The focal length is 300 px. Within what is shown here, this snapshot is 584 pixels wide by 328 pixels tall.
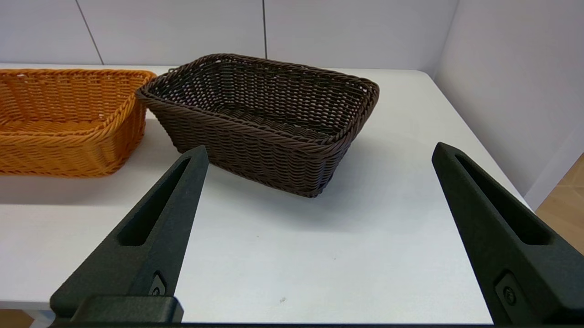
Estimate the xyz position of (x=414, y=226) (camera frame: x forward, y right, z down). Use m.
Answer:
(0.330, 0.170, 0.060)

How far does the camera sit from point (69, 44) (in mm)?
697

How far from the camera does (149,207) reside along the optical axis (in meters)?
0.091

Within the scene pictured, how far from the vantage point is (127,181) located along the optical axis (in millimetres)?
385

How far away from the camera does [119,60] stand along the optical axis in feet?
2.349

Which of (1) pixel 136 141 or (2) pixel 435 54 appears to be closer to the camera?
(1) pixel 136 141

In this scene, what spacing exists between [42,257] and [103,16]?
1.962 feet

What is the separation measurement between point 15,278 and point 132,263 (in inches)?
11.83

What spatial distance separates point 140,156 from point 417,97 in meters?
0.552

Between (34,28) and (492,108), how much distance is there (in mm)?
1004

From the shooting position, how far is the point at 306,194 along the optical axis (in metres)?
0.355

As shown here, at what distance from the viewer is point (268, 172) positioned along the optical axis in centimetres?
35.5

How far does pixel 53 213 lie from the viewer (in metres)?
0.336

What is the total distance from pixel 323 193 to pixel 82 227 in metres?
0.287

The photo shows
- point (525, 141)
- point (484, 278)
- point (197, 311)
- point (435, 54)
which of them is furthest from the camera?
point (435, 54)

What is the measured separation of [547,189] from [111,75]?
681mm

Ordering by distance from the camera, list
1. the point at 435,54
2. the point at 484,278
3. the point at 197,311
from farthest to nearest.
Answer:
the point at 435,54 → the point at 197,311 → the point at 484,278

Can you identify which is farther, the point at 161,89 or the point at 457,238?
the point at 161,89

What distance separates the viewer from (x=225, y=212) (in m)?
0.344

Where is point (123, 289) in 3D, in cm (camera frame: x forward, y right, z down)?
(6.5, -3.2, 2.6)

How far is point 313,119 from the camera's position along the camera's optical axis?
474 millimetres

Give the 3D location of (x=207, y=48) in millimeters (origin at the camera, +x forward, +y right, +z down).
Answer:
(686, -136, -297)

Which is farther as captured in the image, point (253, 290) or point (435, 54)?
point (435, 54)
